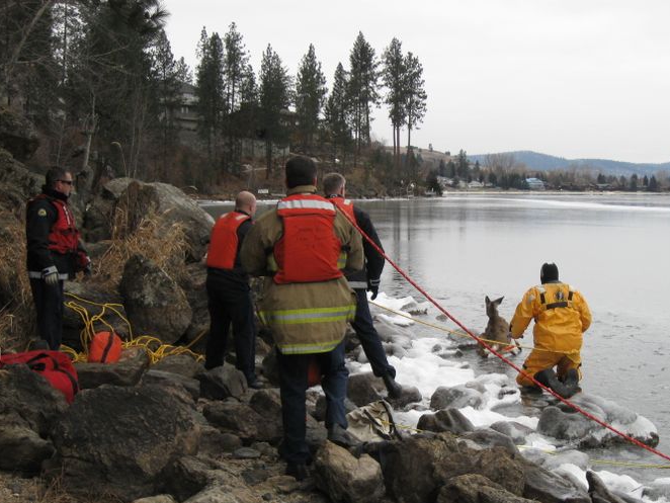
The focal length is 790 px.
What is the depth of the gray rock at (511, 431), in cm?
671.1
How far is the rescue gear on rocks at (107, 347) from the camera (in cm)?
680.9
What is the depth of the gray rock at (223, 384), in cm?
622.3
